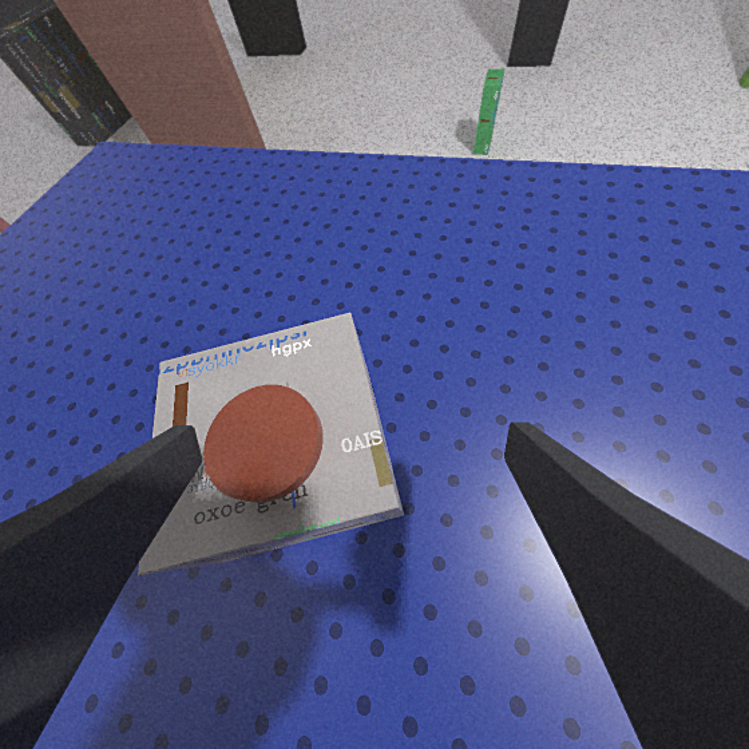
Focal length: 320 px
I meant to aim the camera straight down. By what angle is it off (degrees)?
27
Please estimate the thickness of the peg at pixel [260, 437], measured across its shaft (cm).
4.8
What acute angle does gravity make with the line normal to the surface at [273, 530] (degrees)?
1
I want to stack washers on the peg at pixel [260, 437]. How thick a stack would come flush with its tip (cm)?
0.8
